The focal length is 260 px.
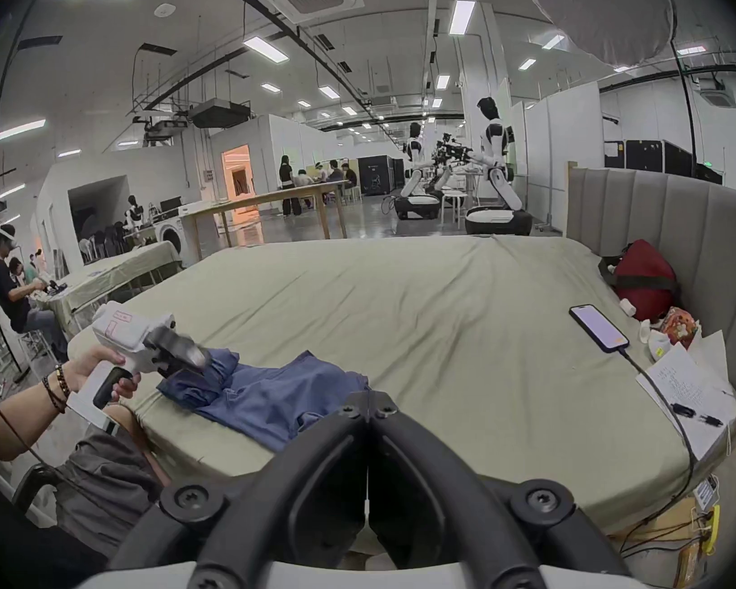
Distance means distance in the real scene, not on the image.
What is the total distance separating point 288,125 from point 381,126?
2892 millimetres

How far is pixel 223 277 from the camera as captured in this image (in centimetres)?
95.3

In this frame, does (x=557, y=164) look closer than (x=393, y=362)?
No

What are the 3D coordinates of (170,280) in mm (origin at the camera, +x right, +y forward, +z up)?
(-1002, 1049, 60)

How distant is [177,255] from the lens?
1899 millimetres

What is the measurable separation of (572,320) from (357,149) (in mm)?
8301

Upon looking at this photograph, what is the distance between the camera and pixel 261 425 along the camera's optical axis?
0.296 metres

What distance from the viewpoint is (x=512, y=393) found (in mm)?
321

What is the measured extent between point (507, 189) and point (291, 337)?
2575 mm

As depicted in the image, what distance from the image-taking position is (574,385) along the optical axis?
11.74 inches

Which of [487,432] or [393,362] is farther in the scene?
[393,362]

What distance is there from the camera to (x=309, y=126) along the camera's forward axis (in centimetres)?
712.4

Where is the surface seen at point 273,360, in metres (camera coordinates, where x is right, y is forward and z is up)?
(-0.177, 0.448, -0.125)

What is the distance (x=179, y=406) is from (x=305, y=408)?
0.258m

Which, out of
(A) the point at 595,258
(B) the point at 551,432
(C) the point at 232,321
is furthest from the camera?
(A) the point at 595,258

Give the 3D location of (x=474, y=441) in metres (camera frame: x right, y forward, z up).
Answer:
(0.131, 0.266, -0.182)

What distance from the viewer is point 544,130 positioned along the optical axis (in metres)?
2.333

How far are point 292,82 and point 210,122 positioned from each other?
3.130 meters

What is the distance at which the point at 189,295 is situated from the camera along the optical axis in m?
0.816

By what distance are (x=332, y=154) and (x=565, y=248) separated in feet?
26.160

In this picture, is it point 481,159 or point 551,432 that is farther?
point 481,159

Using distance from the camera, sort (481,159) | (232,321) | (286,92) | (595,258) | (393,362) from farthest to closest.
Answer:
(286,92), (481,159), (595,258), (232,321), (393,362)

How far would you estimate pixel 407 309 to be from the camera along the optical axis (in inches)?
22.71
